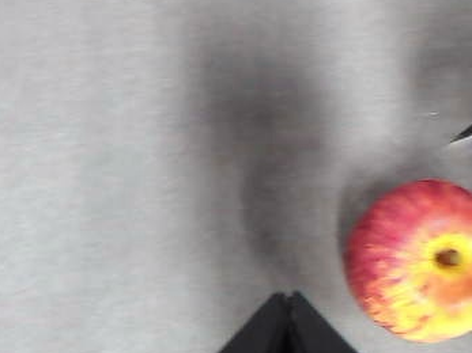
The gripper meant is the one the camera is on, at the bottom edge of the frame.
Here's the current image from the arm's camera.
### What is the lateral distance, with direction, from the gripper tips to the apple?
6.7 cm right

### How far must I push the gripper forward so the fingertips line up with the apple?
About 15.6 cm

